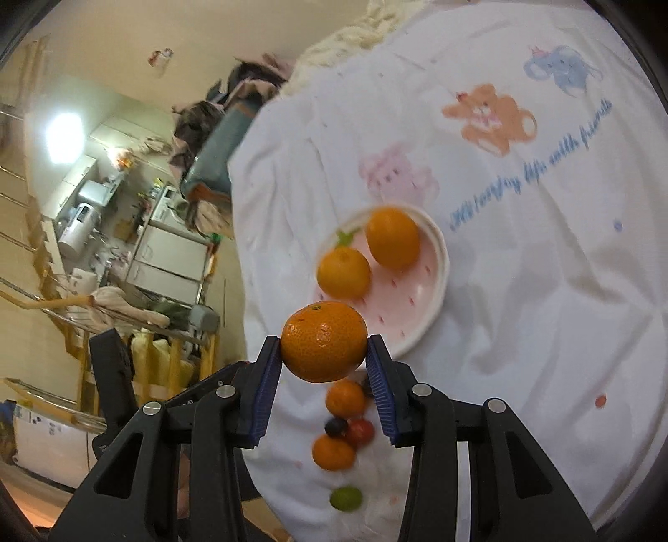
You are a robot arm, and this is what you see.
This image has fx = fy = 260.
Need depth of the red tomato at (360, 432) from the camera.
21.3 centimeters

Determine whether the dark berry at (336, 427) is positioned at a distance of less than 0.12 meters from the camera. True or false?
false

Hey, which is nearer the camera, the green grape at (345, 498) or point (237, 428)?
point (237, 428)

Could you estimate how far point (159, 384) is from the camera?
143.7 centimeters

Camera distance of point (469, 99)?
24.5 centimeters

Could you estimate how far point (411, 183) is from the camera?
29.0 centimeters

